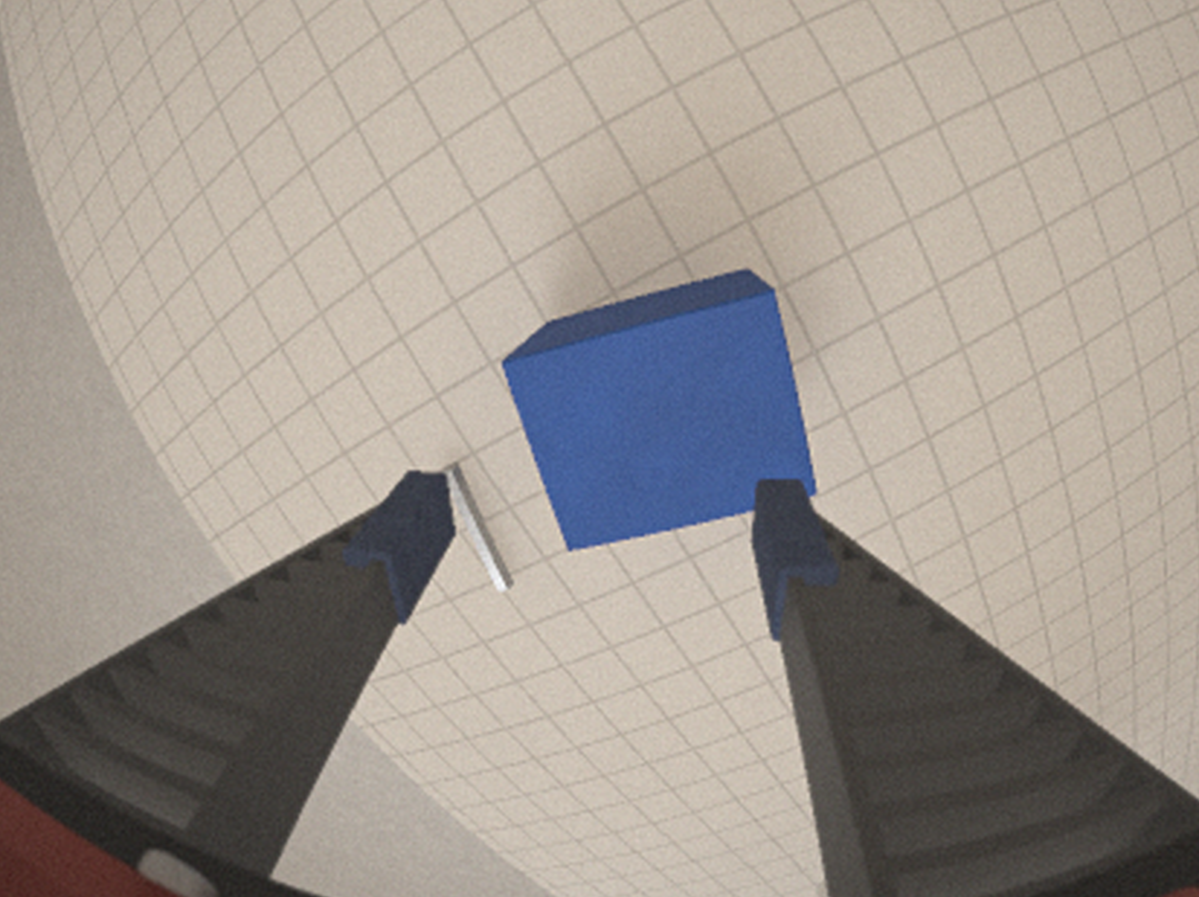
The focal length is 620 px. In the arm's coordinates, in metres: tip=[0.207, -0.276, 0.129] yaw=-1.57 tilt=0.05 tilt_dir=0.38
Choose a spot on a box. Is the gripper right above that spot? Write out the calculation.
Box: at (660, 407)
Going straight down, the gripper lands at: (634, 375)
Error right in the picture ≈ 0.007 m
Error up in the picture ≈ -0.009 m
Picture right, in the arm's axes = (cos(yaw), sin(yaw)) = (cos(-1.57), sin(-1.57)) = (0.001, -1.000)
Picture up, in the arm's axes = (-sin(yaw), cos(yaw)) = (1.000, 0.001)
Move = error right × picture right + error up × picture up = 0.007 × (0.001, -1.000) + (-0.009) × (1.000, 0.001) = (-0.009, -0.007) m
New position = tip + move = (0.207, -0.276) + (-0.009, -0.007) = (0.198, -0.283) m
Distance to move = √((-0.009)² + (-0.007)²) = 0.011 m
Lined up (within 0.02 m)? 0.011 < 0.02, so yes
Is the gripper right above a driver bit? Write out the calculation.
Driver bit: at (477, 526)
Going straight down, the gripper lands at: (634, 375)
Error right in the picture ≈ -0.072 m
Error up in the picture ≈ -0.083 m
Picture right, in the arm's axes = (cos(yaw), sin(yaw)) = (cos(-1.57), sin(-1.57)) = (0.001, -1.000)
Picture up, in the arm's axes = (-sin(yaw), cos(yaw)) = (1.000, 0.001)
Move = error right × picture right + error up × picture up = -0.072 × (0.001, -1.000) + (-0.083) × (1.000, 0.001) = (-0.083, 0.072) m
New position = tip + move = (0.207, -0.276) + (-0.083, 0.072) = (0.124, -0.204) m
Distance to move = √((-0.083)² + 0.072²) = 0.110 m
Lined up (within 0.02 m)? 0.110 ≥ 0.02, so no
